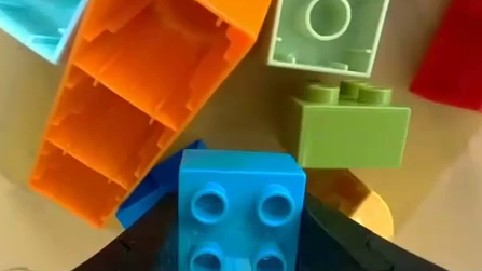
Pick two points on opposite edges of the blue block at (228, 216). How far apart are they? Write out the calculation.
Real size: about 3.0 cm
Endpoints: (179, 214), (300, 219)
Size in pixels = sqrt((300 - 179)^2 + (219 - 214)^2) = 121 px
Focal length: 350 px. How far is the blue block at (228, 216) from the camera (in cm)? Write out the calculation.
Distance = focal length * real size / size in pixels = 350 * 3.0 / 121 = 8.7 cm
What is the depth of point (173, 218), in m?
0.085
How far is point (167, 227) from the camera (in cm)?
7.9
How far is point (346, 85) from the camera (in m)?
0.115
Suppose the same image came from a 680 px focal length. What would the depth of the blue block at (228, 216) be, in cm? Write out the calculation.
Distance = focal length * real size / size in pixels = 680 * 3.0 / 121 = 16.9 cm
